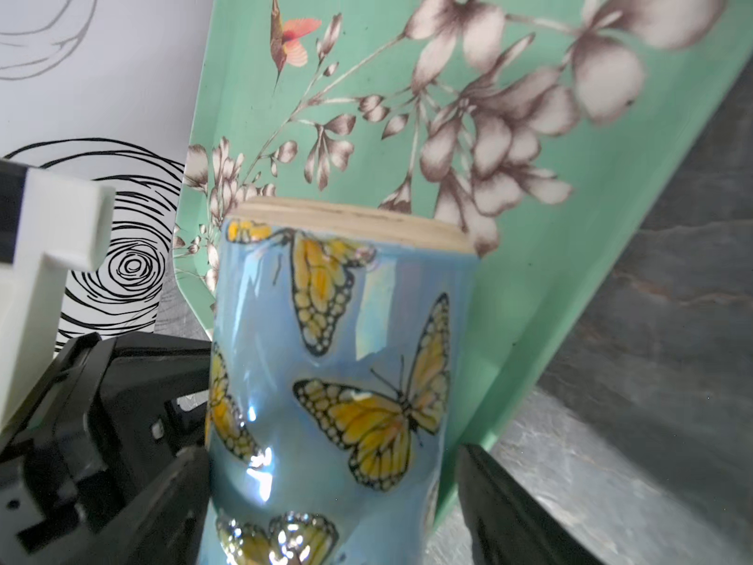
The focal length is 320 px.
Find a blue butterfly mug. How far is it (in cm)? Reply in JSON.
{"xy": [342, 289], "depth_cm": 7.2}
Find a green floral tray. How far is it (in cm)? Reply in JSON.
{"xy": [443, 108], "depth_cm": 13.2}
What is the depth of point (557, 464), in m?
0.108
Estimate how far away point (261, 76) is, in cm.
22.9
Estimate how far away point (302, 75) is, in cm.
19.6
